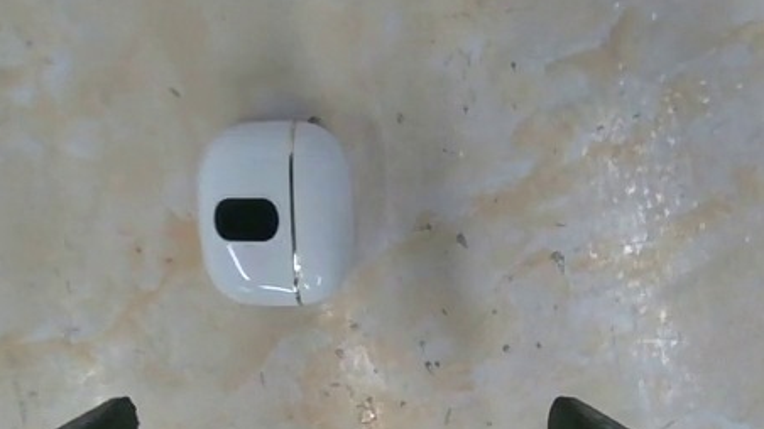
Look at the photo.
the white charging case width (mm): 44
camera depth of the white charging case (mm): 204
